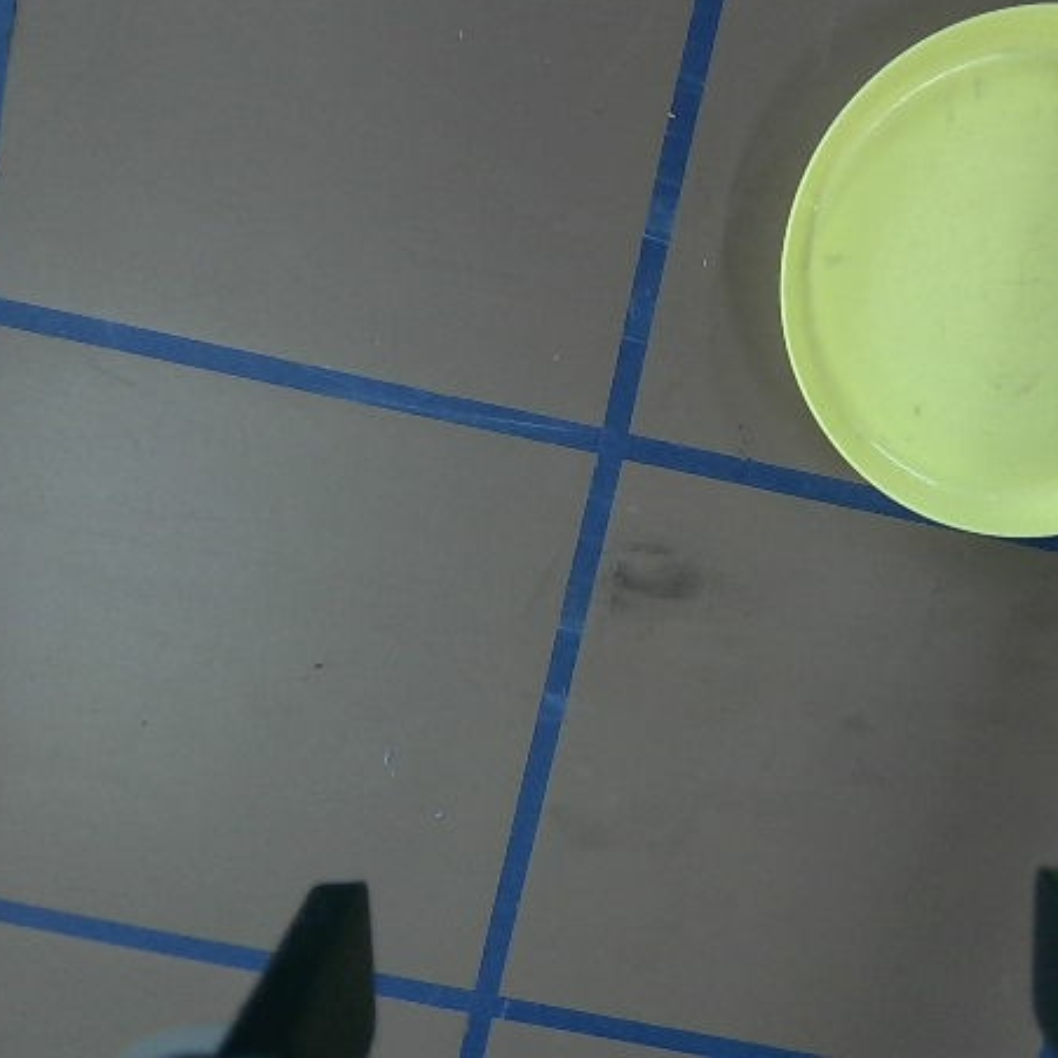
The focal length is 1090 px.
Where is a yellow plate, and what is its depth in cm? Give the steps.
Position in the image: (1042, 247)
Edge pixels: (1040, 5), (1040, 533)
Size in pixels = 533 − 5 = 528 px
True size ≈ 18.5 cm
Distance from the camera = focal length × true size ÷ size in pixels = 1090 × 18.5 ÷ 528 = 38.2 cm
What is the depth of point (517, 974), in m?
0.45
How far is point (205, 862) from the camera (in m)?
0.44
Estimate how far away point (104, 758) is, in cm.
42.9
